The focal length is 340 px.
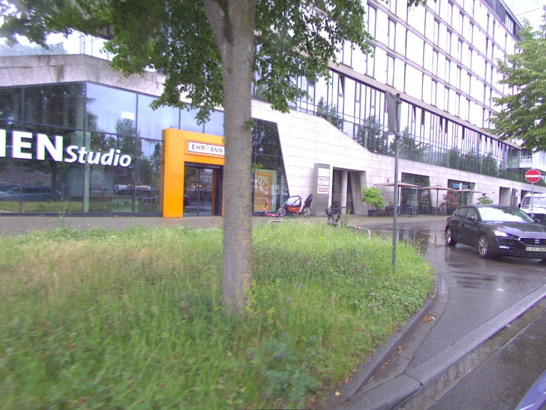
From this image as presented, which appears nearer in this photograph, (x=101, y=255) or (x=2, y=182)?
(x=101, y=255)

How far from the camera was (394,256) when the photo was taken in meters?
7.18

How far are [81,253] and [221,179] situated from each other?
1280cm

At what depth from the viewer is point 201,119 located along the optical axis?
23.1 ft

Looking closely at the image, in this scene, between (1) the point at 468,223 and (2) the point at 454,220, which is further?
(2) the point at 454,220

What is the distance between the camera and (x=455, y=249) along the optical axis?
1017 cm

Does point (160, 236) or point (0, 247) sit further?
point (160, 236)

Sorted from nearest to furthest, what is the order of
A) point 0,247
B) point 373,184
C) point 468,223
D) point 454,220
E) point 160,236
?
1. point 0,247
2. point 160,236
3. point 468,223
4. point 454,220
5. point 373,184

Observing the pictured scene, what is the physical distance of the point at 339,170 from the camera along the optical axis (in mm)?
26739

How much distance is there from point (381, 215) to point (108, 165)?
2011cm

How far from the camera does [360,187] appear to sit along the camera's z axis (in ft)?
91.4

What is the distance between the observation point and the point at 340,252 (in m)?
7.22

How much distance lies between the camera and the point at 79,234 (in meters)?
7.82

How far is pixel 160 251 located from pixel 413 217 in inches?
932

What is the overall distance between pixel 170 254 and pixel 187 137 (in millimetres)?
11325

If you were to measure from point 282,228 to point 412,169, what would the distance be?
82.6 feet

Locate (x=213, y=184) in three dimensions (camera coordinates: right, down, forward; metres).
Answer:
(-3.24, -1.05, 18.48)

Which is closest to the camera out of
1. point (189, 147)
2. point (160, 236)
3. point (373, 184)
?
point (160, 236)

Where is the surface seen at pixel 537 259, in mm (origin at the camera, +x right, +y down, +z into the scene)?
(6795, 1338, 8475)

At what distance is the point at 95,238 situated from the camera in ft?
22.7

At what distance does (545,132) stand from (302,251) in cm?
1497

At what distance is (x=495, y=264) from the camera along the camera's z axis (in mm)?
7813

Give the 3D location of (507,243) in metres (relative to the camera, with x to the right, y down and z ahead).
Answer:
(5.78, 0.91, 8.14)
